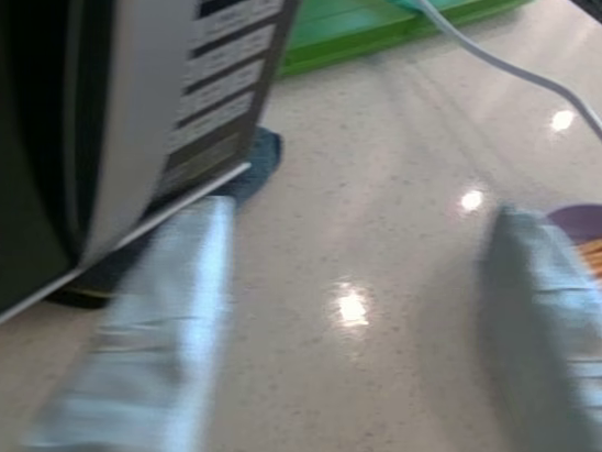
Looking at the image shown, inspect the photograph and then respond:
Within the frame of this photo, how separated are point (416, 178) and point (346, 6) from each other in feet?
0.488

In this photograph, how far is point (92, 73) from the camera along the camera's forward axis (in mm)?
219

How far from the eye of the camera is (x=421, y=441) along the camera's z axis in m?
0.371

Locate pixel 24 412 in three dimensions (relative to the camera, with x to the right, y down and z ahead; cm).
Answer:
(-12.5, 8.4, 31.4)

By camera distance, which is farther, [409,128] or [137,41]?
[409,128]

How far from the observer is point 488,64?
601 millimetres

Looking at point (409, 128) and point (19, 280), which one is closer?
point (19, 280)

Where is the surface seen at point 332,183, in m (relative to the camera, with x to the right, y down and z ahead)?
(0.019, -0.027, 0.465)

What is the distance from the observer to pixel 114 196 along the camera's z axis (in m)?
0.268

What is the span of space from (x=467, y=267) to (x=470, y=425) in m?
0.110

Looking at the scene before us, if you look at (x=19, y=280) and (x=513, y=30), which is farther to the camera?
(x=513, y=30)

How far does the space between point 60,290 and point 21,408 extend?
0.202 feet

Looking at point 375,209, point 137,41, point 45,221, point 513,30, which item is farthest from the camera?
point 513,30

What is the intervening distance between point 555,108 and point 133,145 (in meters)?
0.440

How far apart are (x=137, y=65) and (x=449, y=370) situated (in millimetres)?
265

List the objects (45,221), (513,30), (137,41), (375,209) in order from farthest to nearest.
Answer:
(513,30)
(375,209)
(45,221)
(137,41)

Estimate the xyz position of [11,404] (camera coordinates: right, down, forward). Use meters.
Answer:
(-0.131, 0.081, 0.315)

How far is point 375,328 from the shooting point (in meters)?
0.406

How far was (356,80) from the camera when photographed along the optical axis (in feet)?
1.757

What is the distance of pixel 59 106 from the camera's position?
23.6cm

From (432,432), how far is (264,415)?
9.4 cm

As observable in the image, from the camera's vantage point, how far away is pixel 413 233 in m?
0.462

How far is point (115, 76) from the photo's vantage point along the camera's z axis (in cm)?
21.9
